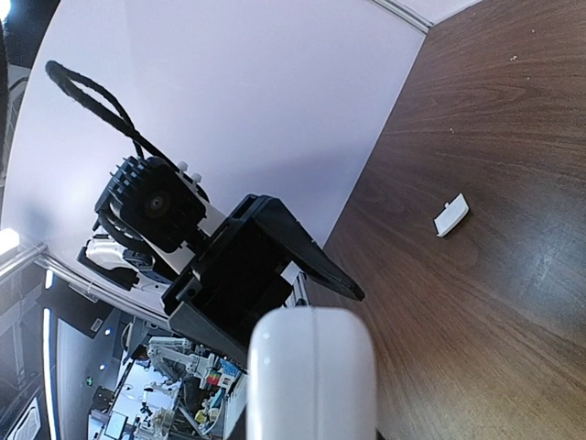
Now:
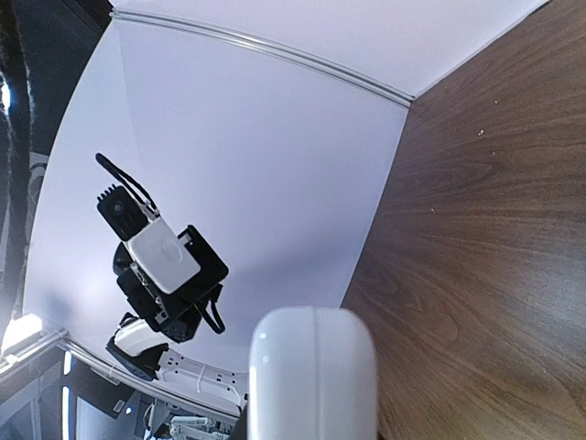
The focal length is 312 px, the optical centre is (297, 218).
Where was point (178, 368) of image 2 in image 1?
[158, 282]
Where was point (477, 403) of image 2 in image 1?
[500, 336]
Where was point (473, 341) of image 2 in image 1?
[498, 267]
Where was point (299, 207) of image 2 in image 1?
[301, 118]
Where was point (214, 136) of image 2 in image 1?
[216, 37]
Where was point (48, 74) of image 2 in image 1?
out of view
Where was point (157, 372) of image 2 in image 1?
[135, 285]
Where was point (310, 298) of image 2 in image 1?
[303, 215]
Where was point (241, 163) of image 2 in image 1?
[242, 67]
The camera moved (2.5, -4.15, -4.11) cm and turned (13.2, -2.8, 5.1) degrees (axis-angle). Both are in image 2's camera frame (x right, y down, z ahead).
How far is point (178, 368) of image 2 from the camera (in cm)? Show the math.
Match in image 1: (158, 282)
Lens distortion: too large to triangulate
Depth by eye ≈ 52.4 cm
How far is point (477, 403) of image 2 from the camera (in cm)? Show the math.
Match in image 1: (500, 336)
Lens distortion: too large to triangulate
Depth by eye ≈ 21.3 cm
